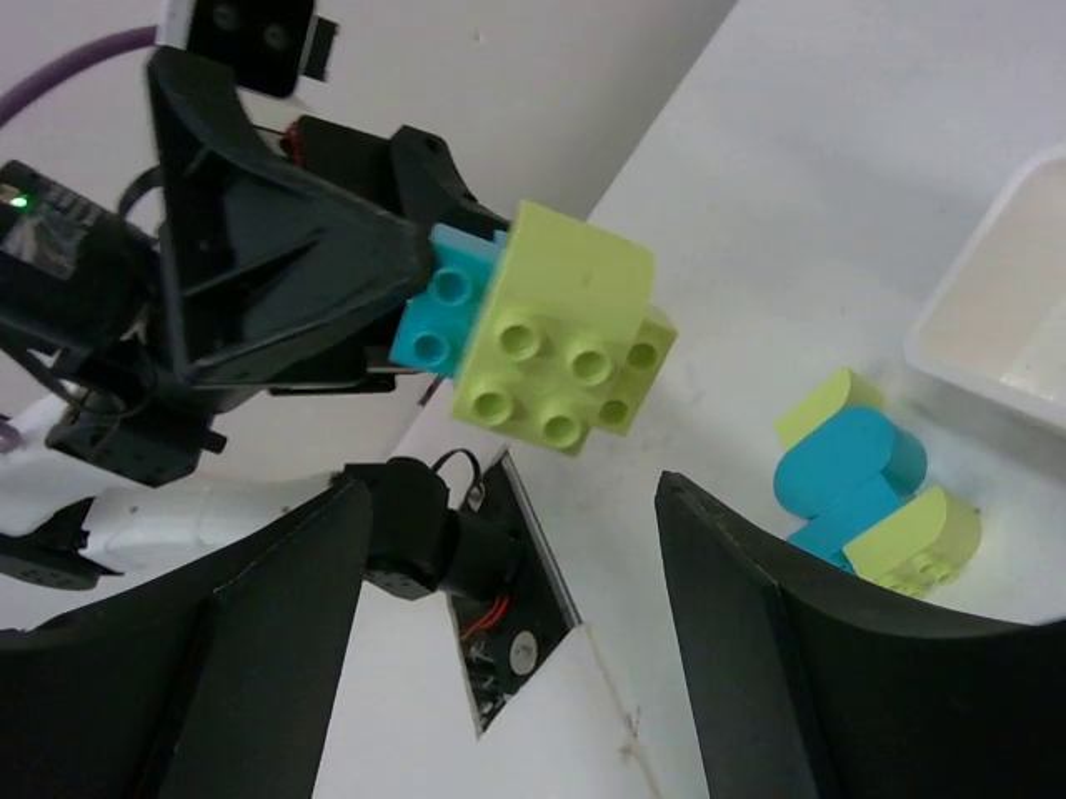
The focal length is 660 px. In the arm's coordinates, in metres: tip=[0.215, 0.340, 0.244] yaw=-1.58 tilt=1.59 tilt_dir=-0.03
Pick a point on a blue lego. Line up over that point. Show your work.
Blue lego: pixel (438, 320)
Going straight down, the gripper lands at: (956, 689)
Offset right in the image ≈ 0.007 m (measured in the arm's xy plane; from this camera angle, the point appears left of the landing spot)
Offset up in the image ≈ 0.033 m
Image right, in the arm's axes = (cos(yaw), sin(yaw)) = (cos(-1.58), sin(-1.58)) = (-0.009, -1.000)
Image up, in the arm's axes = (-sin(yaw), cos(yaw)) = (1.000, -0.009)
Move = offset right × image right + offset up × image up = 0.007 × (-0.009, -1.000) + 0.033 × (1.000, -0.009) = (0.033, -0.007) m
New position = tip + move = (0.215, 0.340) + (0.033, -0.007) = (0.248, 0.333) m
Distance to move = √(0.033² + (-0.007)²) = 0.034 m
Lined up before the move (within 0.02 m)? 0.034 ≥ 0.02, so no
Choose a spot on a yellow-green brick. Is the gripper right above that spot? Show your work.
Yellow-green brick: pixel (568, 298)
Going straight down, the gripper lands at: (956, 689)
Offset right in the image ≈ 0.036 m (measured in the arm's xy plane; from this camera angle, the point appears left of the landing spot)
Offset up in the image ≈ 0.022 m
Image right, in the arm's axes = (cos(yaw), sin(yaw)) = (cos(-1.58), sin(-1.58)) = (-0.009, -1.000)
Image up, in the arm's axes = (-sin(yaw), cos(yaw)) = (1.000, -0.009)
Move = offset right × image right + offset up × image up = 0.036 × (-0.009, -1.000) + 0.022 × (1.000, -0.009) = (0.022, -0.036) m
New position = tip + move = (0.215, 0.340) + (0.022, -0.036) = (0.237, 0.304) m
Distance to move = √(0.022² + (-0.036)²) = 0.042 m
Lined up (within 0.02 m)? 0.042 ≥ 0.02, so no
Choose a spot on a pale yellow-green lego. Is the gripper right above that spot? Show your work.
Pale yellow-green lego: pixel (916, 550)
Going straight down, the gripper lands at: (956, 689)
Offset right in the image ≈ 0.018 m (measured in the arm's xy plane; from this camera angle, the point appears left of the landing spot)
Offset up in the image ≈ 0.042 m
Image right, in the arm's axes = (cos(yaw), sin(yaw)) = (cos(-1.58), sin(-1.58)) = (-0.009, -1.000)
Image up, in the arm's axes = (-sin(yaw), cos(yaw)) = (1.000, -0.009)
Move = offset right × image right + offset up × image up = 0.018 × (-0.009, -1.000) + 0.042 × (1.000, -0.009) = (0.042, -0.018) m
New position = tip + move = (0.215, 0.340) + (0.042, -0.018) = (0.257, 0.322) m
Distance to move = √(0.042² + (-0.018)²) = 0.046 m
Lined up (within 0.02 m)? 0.046 ≥ 0.02, so no
